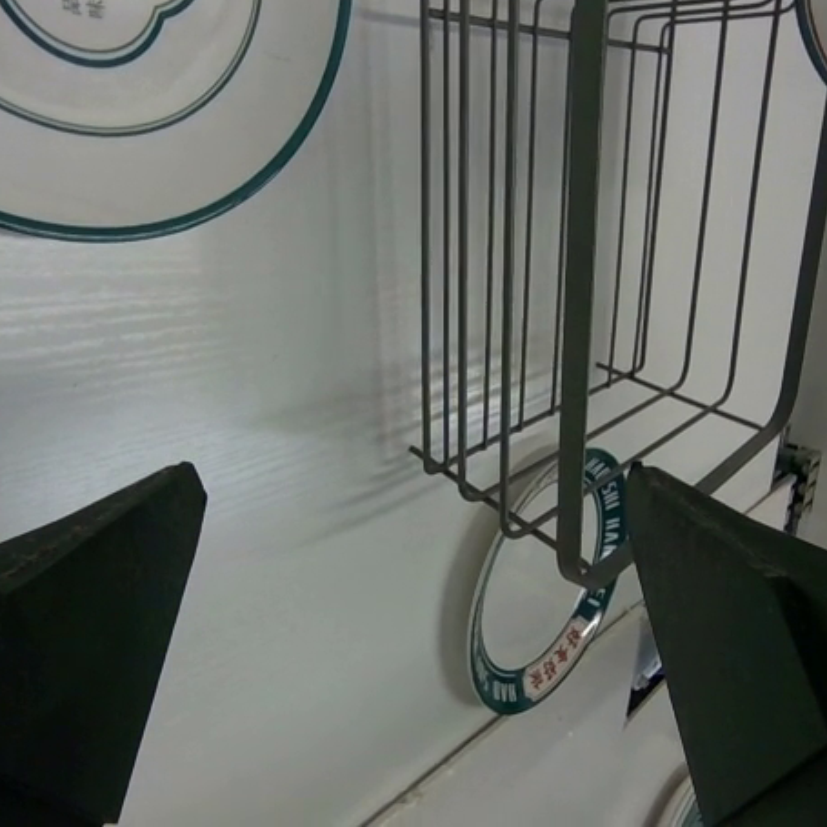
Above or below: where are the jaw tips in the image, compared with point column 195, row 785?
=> above
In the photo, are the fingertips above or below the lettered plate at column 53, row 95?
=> below
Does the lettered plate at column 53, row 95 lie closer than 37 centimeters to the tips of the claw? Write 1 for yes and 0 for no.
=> 1
